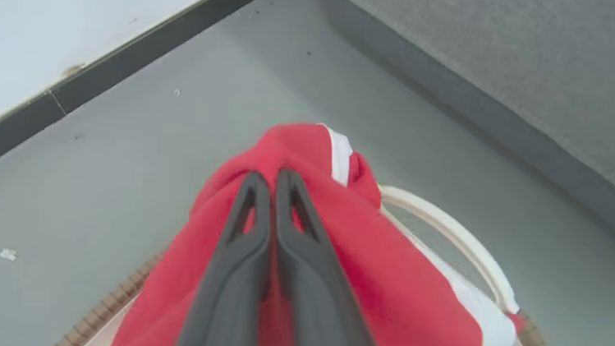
Need to know how much deeper the spot at pixel (236, 4) is than the spot at pixel (548, 25). Answer: 25.2 cm
Compare the spot at pixel (380, 148) with the spot at pixel (470, 85): which one is closer to the camera? Answer: the spot at pixel (470, 85)
The spot at pixel (608, 320) — depth? Answer: 40.7 cm
What distance separates the spot at pixel (95, 256) from the camera? Answer: 38.6 cm
How far does the spot at pixel (95, 256) sit from the spot at pixel (578, 182)? Answer: 46.6 cm
Tell me the distance from the viewpoint to the spot at pixel (578, 182). Answer: 38.8 cm
